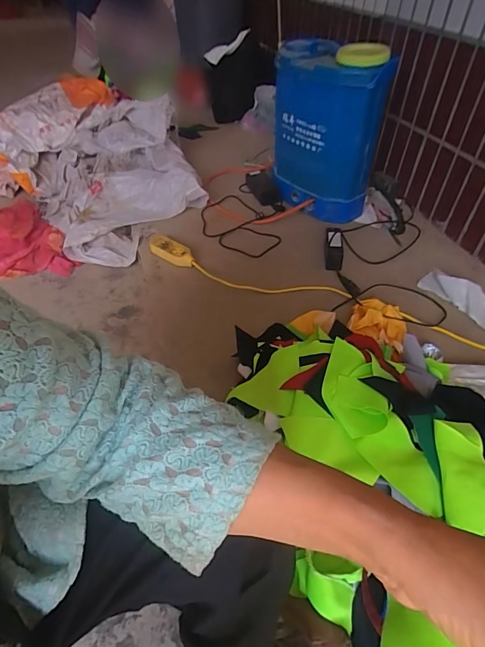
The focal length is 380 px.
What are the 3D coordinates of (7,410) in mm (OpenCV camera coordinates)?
(-130, 48, 211)

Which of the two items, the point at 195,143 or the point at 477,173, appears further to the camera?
the point at 195,143

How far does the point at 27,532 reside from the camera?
0.965 ft

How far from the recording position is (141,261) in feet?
3.999

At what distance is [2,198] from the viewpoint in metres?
1.498

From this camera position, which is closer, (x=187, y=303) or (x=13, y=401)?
(x=13, y=401)

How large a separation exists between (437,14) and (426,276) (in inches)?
25.95

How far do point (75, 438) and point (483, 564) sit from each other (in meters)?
0.230

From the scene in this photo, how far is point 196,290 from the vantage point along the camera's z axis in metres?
1.051

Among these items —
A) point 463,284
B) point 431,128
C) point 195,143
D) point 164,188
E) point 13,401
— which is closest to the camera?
point 13,401

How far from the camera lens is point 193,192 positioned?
3.906 ft

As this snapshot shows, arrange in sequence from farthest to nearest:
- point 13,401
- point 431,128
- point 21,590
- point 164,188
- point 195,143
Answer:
point 195,143
point 164,188
point 431,128
point 21,590
point 13,401

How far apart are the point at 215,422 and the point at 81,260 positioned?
1141 millimetres

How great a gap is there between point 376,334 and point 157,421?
71.5 cm

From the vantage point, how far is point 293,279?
3.391 ft

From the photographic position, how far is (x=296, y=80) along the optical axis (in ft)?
3.296

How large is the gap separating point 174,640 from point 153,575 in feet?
1.563

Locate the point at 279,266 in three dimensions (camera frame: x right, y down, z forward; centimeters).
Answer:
(10.5, -16.0, 107.6)

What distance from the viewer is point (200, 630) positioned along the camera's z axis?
0.424 meters

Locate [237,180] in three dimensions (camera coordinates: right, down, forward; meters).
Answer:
(-0.019, -0.493, 1.321)

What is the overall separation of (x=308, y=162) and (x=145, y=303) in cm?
62.8

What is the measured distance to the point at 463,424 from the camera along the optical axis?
62.0 cm

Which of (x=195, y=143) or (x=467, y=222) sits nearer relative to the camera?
(x=467, y=222)
